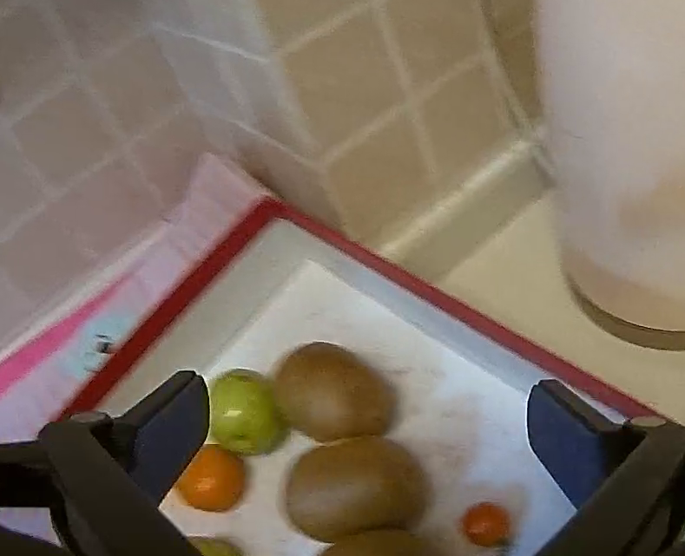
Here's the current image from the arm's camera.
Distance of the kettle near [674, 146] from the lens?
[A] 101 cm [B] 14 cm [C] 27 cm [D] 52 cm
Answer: C
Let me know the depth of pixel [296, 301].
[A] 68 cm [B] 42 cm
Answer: B
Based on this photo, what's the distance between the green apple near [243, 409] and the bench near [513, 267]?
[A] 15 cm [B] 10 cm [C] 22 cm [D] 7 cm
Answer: C
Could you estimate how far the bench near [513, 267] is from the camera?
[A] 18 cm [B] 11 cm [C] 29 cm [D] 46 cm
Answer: D
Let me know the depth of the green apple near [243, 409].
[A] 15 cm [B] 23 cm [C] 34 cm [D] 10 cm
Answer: C
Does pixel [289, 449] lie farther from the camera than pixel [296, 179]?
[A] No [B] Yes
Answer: A
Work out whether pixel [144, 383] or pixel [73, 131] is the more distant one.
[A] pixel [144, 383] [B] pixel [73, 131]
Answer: B
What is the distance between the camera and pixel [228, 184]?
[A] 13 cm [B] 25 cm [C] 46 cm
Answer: C
